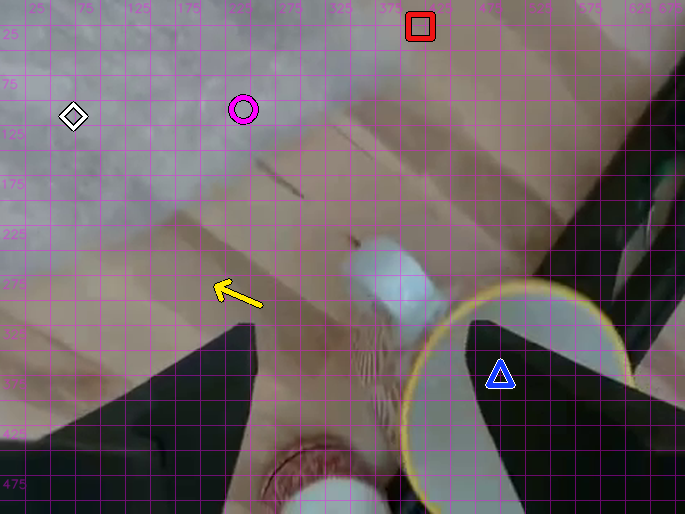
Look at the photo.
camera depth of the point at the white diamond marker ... 22 centimetres
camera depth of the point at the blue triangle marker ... 9 centimetres
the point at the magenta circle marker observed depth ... 23 centimetres
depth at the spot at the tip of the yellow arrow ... 23 centimetres
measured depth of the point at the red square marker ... 25 centimetres
